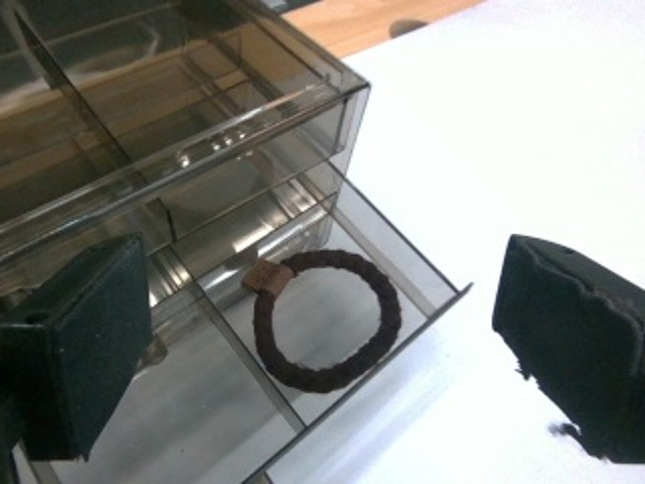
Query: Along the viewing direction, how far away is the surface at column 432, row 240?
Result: about 253 millimeters
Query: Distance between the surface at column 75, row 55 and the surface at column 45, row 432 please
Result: about 187 millimeters
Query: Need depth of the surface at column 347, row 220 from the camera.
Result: about 189 millimeters
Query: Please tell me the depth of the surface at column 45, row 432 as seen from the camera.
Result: about 64 millimeters
